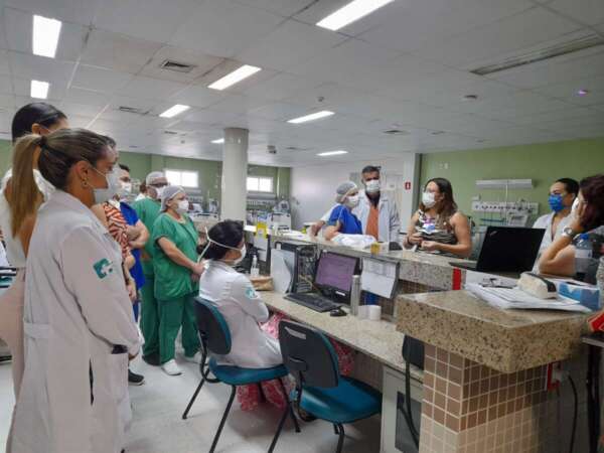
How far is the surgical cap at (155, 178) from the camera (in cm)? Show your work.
Edges: (145, 178), (165, 176)
Physical span ≈ 18.3 cm
Span in the image = √((165 - 145)² + (178 - 176)²) = 20 px
Focal length ≈ 440 px
Distance from the camera = focal length × physical span / span in the image = 440 × 18.3 / 20 = 402.6 cm
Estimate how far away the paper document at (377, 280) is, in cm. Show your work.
Edges: (379, 259), (379, 296)
Physical span ≈ 23.5 cm
Span in the image = 296 - 259 = 37 px
Distance from the camera = focal length × physical span / span in the image = 440 × 23.5 / 37 = 279.5 cm
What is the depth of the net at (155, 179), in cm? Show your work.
Edges: (145, 178), (165, 176)
Physical span ≈ 18.3 cm
Span in the image = √((165 - 145)² + (178 - 176)²) = 20 px
Distance from the camera = focal length × physical span / span in the image = 440 × 18.3 / 20 = 402.6 cm
